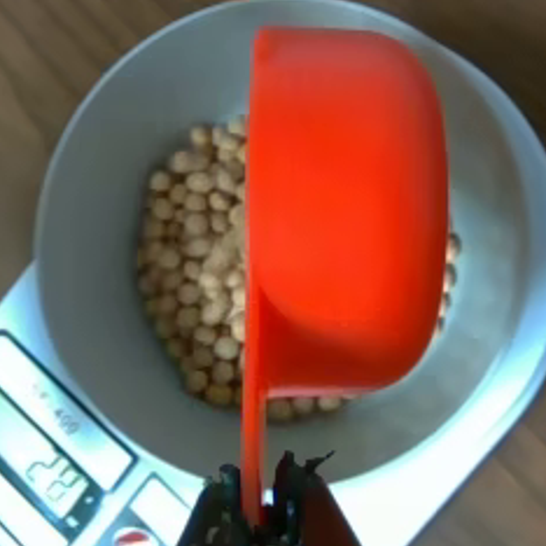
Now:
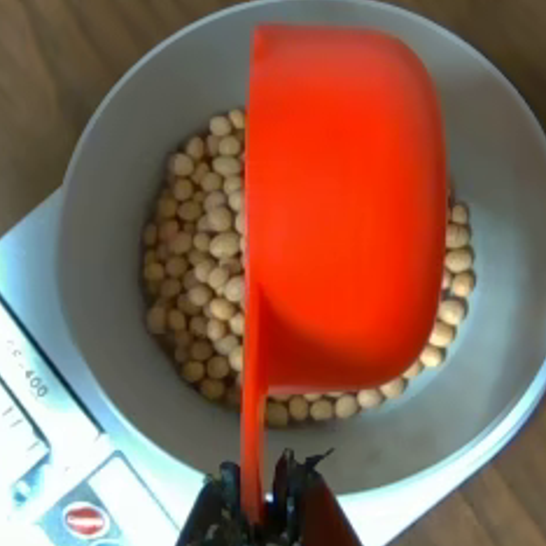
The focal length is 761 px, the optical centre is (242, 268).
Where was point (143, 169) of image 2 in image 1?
[124, 196]
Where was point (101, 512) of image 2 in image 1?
[147, 534]
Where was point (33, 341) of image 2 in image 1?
[57, 381]
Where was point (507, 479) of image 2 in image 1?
[543, 438]
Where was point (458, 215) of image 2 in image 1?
hidden
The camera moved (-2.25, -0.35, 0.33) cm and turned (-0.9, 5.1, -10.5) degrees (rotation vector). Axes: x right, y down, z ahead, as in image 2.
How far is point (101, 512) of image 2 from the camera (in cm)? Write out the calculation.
Same point in image 1: (147, 534)
Lens distortion: small
Without the rotation = (147, 534) rotated by (0.9, -5.1, 10.5) degrees = (32, 497)
Disparity in x = 32 - 101 = -69 px
Pixels from centre = 32 - 242 = -210 px
Depth = (focal length · move right - pixels from centre · move ahead) / disparity = (761 · (-2.25) - (-210) · 0.33) / (-69) = (-1712.25 - (-69.3)) / (-69) = -1642.95 / (-69) = 23.8 cm
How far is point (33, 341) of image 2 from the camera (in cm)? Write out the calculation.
Same point in image 1: (57, 381)
Lens distortion: small
Without the rotation = (57, 381) rotated by (0.9, -5.1, 10.5) degrees = (-33, 329)
Disparity in x = -33 - 33 = -66 px
Pixels from centre = -33 - 242 = -275 px
Depth = (focal length · move right - pixels from centre · move ahead) / disparity = (761 · (-2.25) - (-275) · 0.33) / (-66) = (-1712.25 - (-90.75)) / (-66) = -1621.5 / (-66) = 24.6 cm
